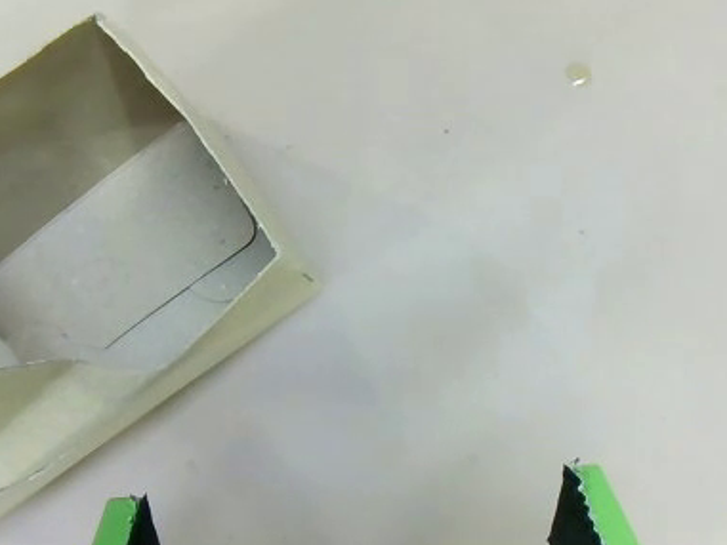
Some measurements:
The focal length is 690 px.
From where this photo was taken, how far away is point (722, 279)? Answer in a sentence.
The depth of point (722, 279) is 231 mm.
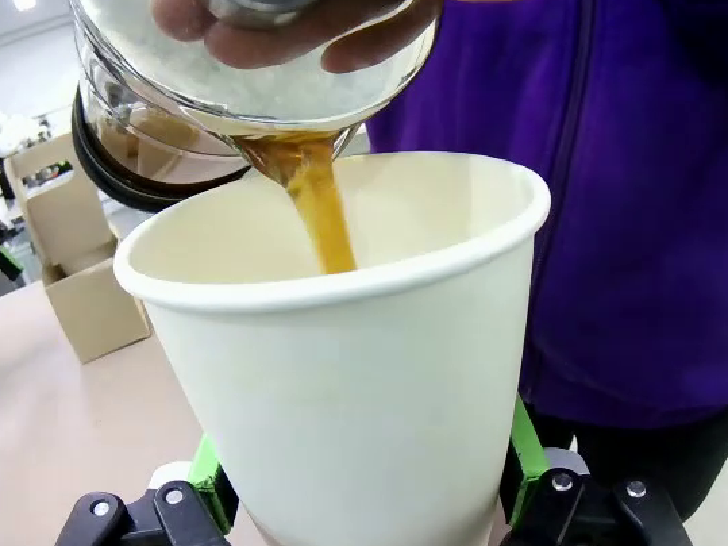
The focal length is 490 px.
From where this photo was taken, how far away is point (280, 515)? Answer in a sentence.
The depth of point (280, 515) is 89 mm.
